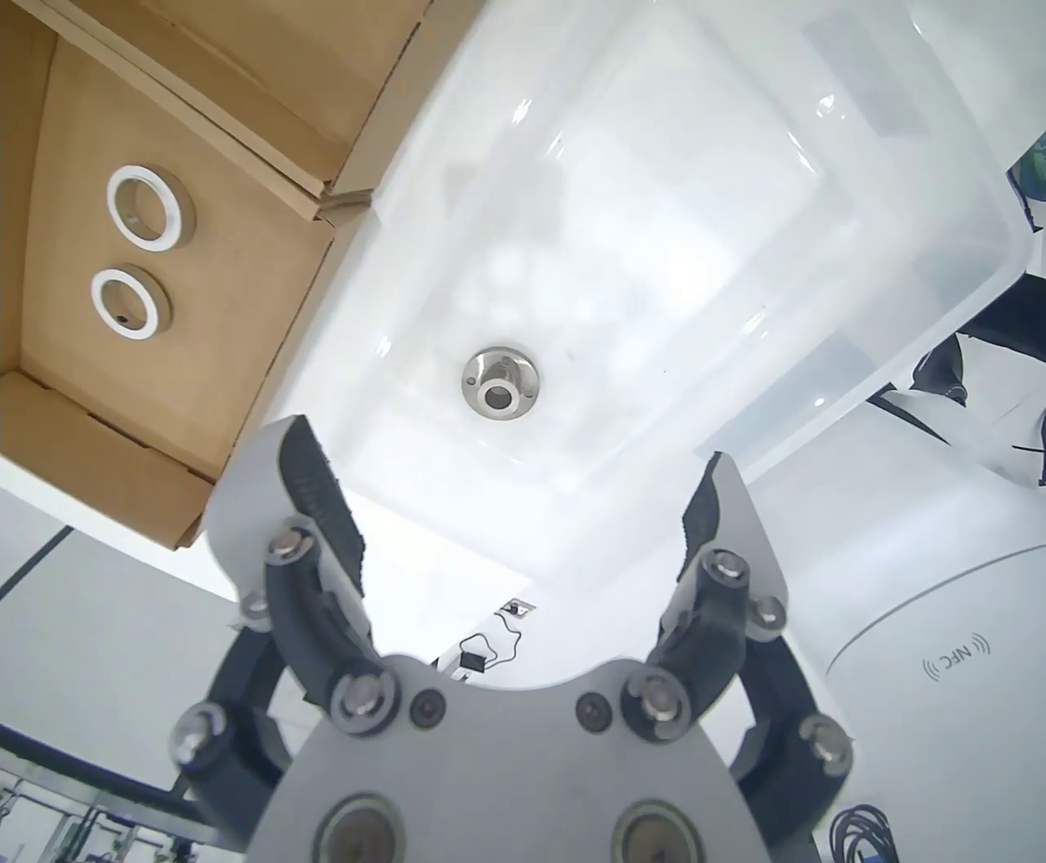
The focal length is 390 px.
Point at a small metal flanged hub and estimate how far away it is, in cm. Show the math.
Location: (499, 378)
Opposite edges: (462, 383), (538, 383)
Span in pixels = 538 − 462 = 76 px
Real span ≈ 5.5 cm
Depth = focal length × real span ÷ span in pixels = 390 × 5.5 ÷ 76 = 28.2 cm
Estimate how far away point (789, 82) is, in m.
0.183
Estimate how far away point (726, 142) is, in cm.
20.1
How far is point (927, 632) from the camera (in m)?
0.219
